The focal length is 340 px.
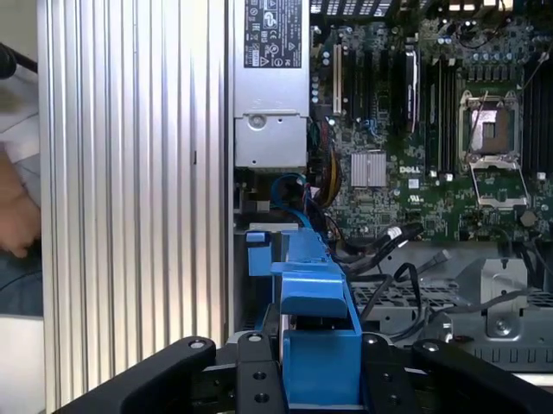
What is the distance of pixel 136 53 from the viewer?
1.519 feet

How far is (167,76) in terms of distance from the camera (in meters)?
0.46

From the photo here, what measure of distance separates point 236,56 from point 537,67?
381 millimetres

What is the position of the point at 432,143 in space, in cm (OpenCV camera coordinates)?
(19.1, -8.3, 41.8)

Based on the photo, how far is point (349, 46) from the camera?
16.83 inches

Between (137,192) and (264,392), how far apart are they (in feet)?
1.43

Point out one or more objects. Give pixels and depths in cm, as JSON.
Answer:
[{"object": "blue carrier", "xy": [315, 337], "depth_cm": 10.6}]

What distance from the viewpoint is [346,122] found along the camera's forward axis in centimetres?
43.5

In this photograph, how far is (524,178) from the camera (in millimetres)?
429

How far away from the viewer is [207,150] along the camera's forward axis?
1.530ft

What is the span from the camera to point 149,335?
1.570 feet

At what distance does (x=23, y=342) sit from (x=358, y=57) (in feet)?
2.60

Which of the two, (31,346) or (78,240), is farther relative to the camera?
(31,346)

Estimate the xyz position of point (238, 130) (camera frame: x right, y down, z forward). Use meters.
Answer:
(-0.034, -0.070, 0.298)

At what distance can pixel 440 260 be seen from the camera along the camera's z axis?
0.44m

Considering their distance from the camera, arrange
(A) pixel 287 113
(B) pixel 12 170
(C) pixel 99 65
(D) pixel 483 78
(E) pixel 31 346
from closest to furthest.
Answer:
(A) pixel 287 113 < (D) pixel 483 78 < (C) pixel 99 65 < (B) pixel 12 170 < (E) pixel 31 346

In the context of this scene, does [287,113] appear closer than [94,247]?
Yes

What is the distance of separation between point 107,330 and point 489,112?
0.59 m
